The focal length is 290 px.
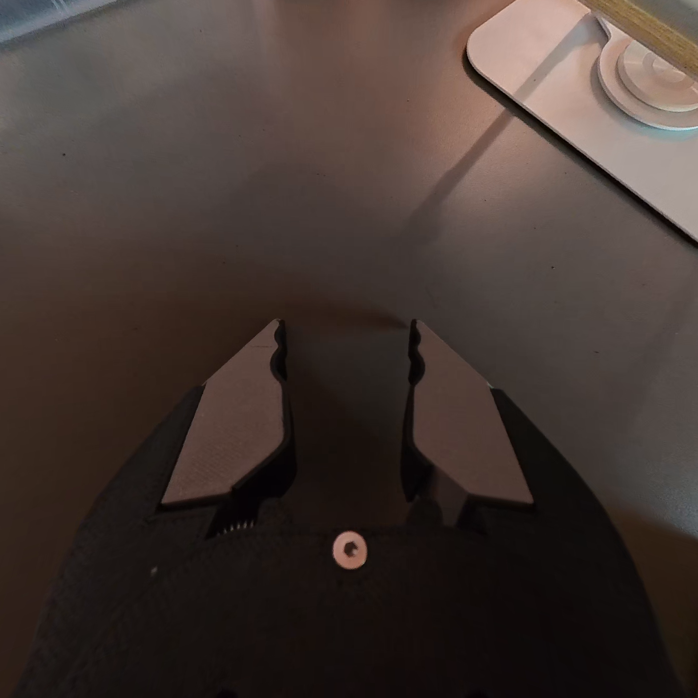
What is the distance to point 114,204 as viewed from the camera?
166 mm

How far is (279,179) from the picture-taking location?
17.5 cm

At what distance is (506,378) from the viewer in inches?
5.99

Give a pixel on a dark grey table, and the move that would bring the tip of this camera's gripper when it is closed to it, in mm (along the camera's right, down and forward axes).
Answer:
[226, 170], offset (-73, -93, 22)

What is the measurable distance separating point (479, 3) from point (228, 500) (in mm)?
348

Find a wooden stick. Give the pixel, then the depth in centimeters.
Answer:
[642, 22], 10.8 centimeters

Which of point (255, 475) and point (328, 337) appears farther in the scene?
point (328, 337)

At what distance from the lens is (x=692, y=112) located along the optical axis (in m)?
0.188

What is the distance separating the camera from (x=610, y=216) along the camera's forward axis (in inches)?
7.00

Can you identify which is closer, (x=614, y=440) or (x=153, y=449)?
(x=153, y=449)

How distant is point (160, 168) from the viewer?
17.3 cm

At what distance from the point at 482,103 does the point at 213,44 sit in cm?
18.5

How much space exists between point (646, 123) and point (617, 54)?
5.4 centimetres

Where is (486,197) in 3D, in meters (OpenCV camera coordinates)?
(0.084, -0.092, 0.178)

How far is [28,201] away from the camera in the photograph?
0.538ft

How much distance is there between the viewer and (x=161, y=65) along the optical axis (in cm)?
19.1

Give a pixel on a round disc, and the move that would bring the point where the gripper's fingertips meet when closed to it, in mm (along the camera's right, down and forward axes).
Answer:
(649, 87), offset (193, -154, 35)

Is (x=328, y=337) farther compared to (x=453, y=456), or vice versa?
(x=328, y=337)

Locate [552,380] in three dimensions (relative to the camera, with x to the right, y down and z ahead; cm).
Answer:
(10.6, 1.7, 15.3)

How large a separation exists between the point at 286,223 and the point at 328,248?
29mm
